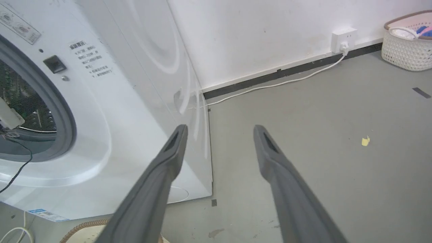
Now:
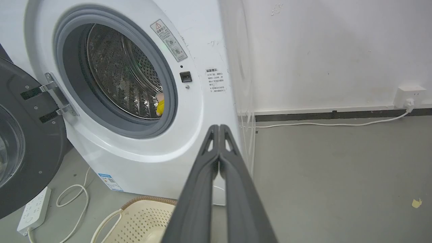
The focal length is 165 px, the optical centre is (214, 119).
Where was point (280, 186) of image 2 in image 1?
[239, 160]
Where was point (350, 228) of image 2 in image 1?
[311, 184]
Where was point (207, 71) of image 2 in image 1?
[71, 47]
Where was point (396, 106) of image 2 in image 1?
[333, 52]
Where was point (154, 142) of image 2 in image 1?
[69, 159]
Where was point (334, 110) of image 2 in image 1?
[278, 69]
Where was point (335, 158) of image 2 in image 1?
[287, 117]
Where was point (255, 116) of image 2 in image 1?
[204, 94]
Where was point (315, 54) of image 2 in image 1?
[246, 12]
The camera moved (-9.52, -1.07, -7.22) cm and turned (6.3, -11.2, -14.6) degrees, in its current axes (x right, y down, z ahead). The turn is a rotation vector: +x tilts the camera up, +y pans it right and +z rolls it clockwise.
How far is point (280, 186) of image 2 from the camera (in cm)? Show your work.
Same point in image 1: (239, 160)
Lens distortion: small
Without the rotation = (239, 160) rotated by (-6.3, 11.2, 14.6) degrees = (260, 192)
Parallax in x = 260 - 280 = -20 px
Pixels from centre = 260 - 214 = 46 px
Depth = (focal length * move right - pixels from centre * move ahead) / parallax = (165 * (-9.52) - 46 * (-7.22)) / (-20) = (-1570.8 - (-332.12)) / (-20) = -1238.68 / (-20) = 61.9 cm
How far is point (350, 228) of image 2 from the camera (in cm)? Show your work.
Same point in image 1: (311, 184)
Lens distortion: too large to triangulate
Estimated depth ~ 45.7 cm
